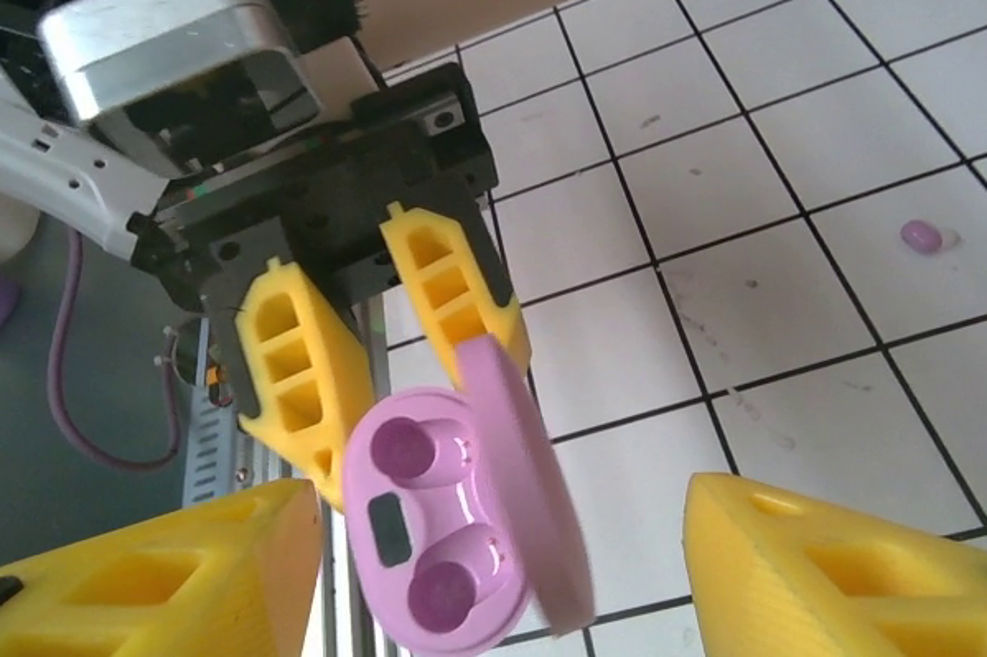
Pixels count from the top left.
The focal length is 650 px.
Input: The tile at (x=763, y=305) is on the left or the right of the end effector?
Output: right
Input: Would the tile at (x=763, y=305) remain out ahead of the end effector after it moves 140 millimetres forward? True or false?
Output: true
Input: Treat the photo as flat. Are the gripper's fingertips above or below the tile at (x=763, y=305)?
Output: below
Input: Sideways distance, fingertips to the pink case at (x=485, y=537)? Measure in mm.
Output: 3 millimetres left
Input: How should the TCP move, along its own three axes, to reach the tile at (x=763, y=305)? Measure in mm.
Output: 166 millimetres right, 123 millimetres down and 279 millimetres forward
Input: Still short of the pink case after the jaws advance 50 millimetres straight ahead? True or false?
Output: false
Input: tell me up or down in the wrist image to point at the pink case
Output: down
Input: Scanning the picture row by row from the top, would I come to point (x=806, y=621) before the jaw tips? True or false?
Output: false
